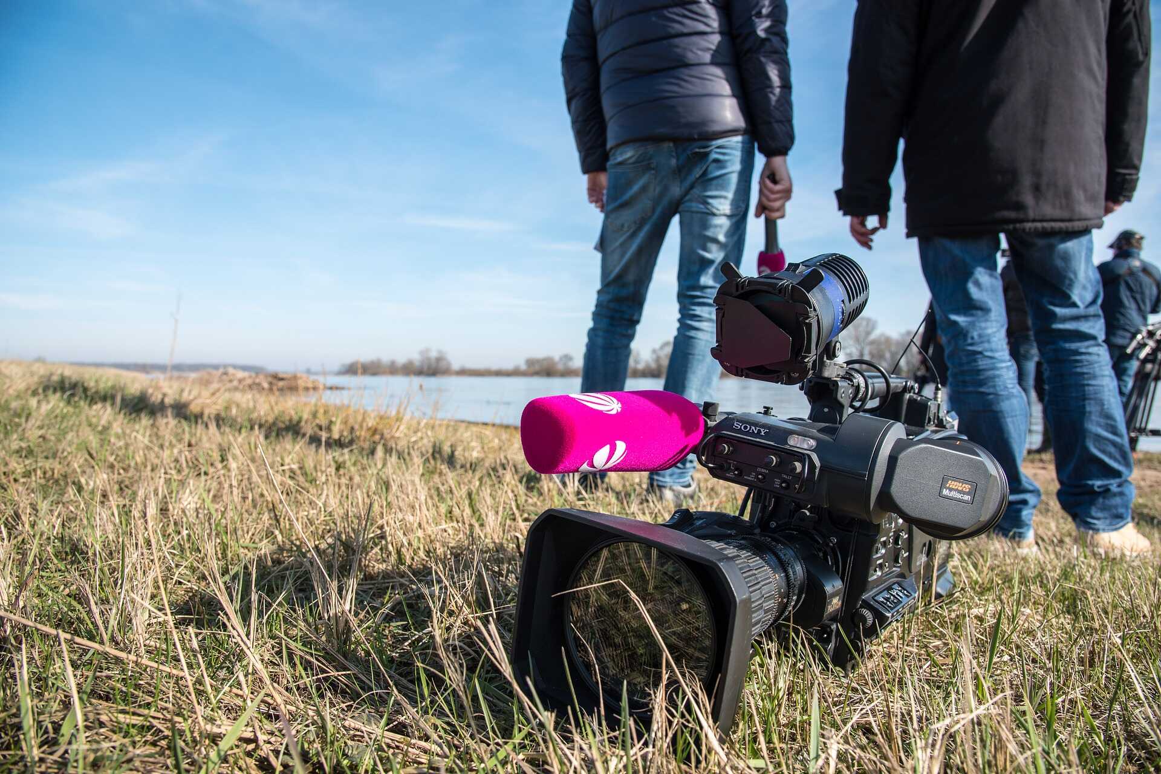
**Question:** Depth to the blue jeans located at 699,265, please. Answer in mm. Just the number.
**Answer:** 1616

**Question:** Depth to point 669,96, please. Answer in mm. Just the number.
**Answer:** 1628

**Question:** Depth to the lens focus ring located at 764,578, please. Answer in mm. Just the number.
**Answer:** 691

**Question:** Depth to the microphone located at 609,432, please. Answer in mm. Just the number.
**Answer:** 684

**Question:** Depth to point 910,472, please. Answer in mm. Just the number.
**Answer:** 682

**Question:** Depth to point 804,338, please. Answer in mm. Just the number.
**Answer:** 725

